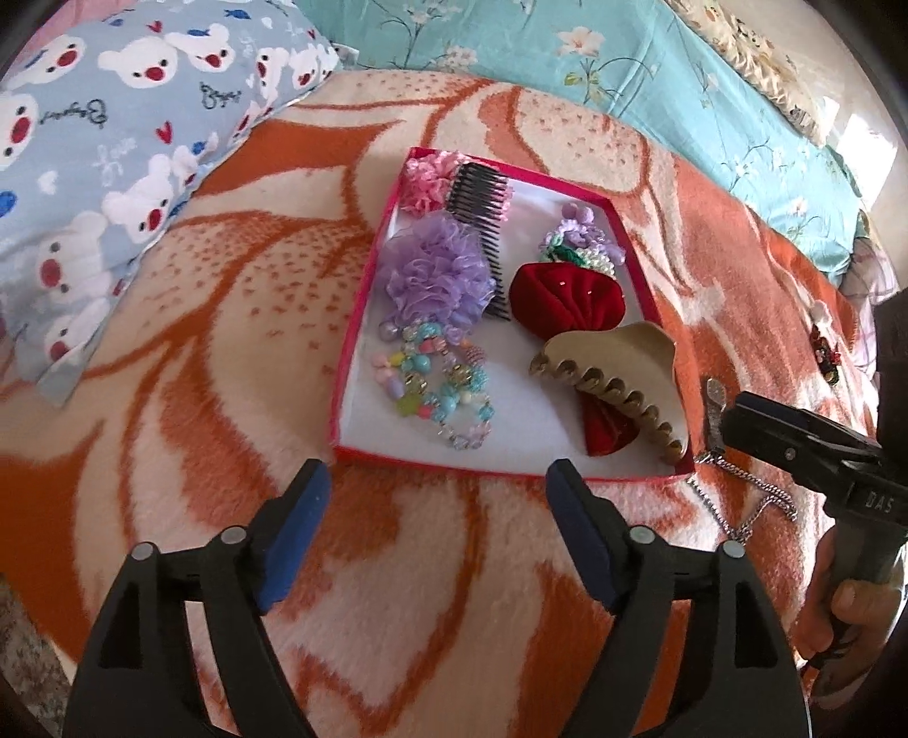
The width across the purple scrunchie works out to 60 mm.
Between the red-rimmed box and the floral sheet @ (436,611), the greater distance from the camera belongs to the red-rimmed box.
The real-world distance between the floral sheet @ (436,611) and the red-rimmed box @ (537,424) is approximately 116 mm.
